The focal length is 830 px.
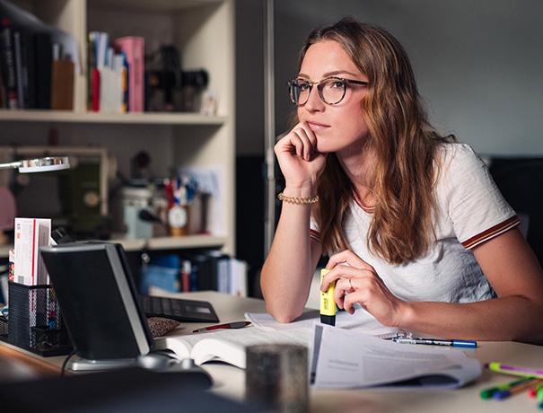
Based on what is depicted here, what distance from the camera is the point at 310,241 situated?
184 cm

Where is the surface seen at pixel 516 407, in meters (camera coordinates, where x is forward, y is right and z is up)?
(1.05, 0.31, -0.26)

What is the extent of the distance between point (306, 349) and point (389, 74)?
1.03 m

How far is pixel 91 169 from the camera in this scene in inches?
126

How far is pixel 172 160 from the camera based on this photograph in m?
3.67

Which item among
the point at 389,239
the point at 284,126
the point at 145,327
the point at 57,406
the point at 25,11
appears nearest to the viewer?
the point at 57,406

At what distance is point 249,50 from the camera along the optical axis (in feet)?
12.6

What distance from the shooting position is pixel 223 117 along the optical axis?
10.8 ft

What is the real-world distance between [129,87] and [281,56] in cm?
98

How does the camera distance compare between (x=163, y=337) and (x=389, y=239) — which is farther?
(x=389, y=239)

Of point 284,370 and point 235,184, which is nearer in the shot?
point 284,370

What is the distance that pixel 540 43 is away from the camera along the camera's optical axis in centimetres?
345

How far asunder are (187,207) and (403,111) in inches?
63.6

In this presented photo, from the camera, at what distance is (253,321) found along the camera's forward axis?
158 centimetres

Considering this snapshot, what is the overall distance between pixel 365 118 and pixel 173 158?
1.96 meters

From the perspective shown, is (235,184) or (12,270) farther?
(235,184)

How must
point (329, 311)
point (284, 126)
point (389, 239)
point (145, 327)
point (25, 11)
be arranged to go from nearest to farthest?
1. point (145, 327)
2. point (329, 311)
3. point (389, 239)
4. point (25, 11)
5. point (284, 126)

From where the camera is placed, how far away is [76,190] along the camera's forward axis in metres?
3.19

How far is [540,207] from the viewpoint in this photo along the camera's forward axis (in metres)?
2.62

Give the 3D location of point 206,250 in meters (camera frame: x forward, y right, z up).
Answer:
(3.41, -0.27, -0.18)

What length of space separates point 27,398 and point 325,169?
119 centimetres

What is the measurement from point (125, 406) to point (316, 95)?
1.07m

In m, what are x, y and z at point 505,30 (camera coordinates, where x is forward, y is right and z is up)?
(3.55, 1.01, 0.75)
